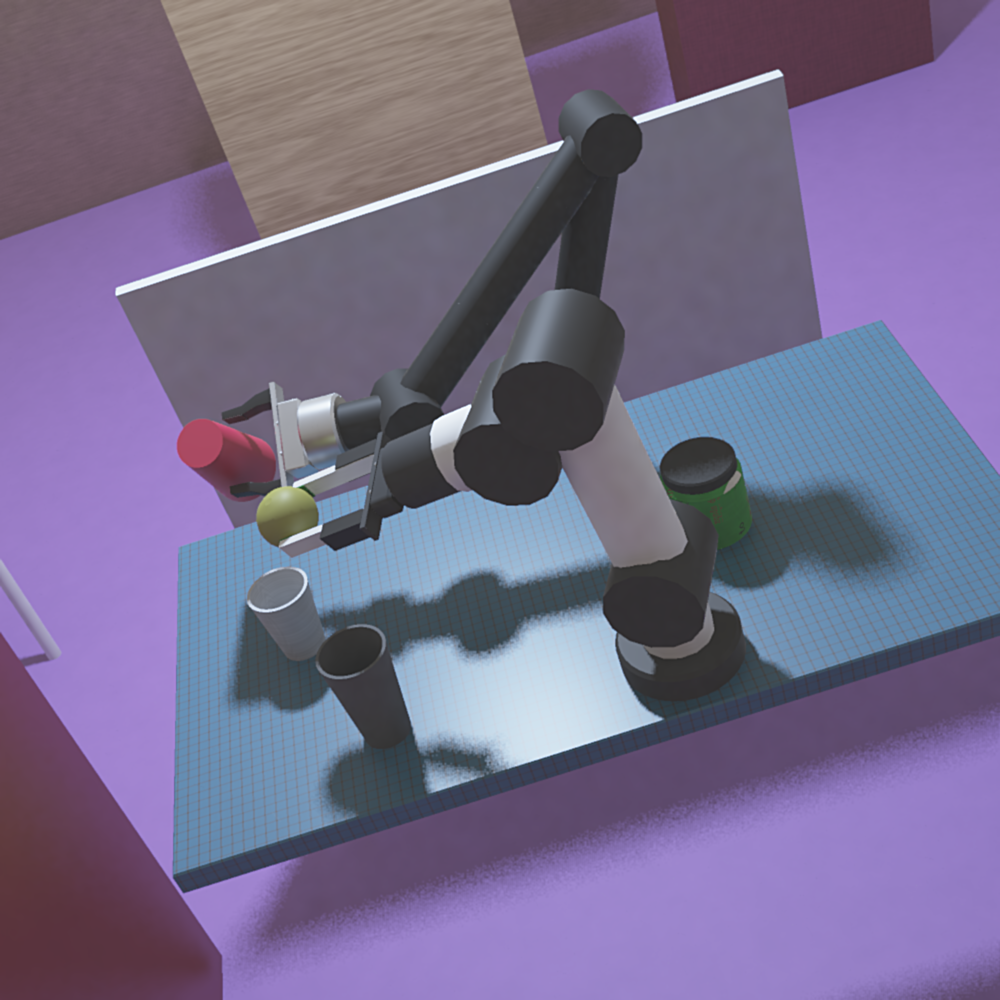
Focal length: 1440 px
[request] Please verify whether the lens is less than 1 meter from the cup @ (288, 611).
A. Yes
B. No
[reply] B.
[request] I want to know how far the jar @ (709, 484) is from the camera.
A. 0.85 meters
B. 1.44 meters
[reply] B.
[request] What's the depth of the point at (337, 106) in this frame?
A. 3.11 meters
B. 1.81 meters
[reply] A.
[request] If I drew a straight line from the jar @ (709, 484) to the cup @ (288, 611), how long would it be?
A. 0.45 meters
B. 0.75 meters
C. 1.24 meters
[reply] A.
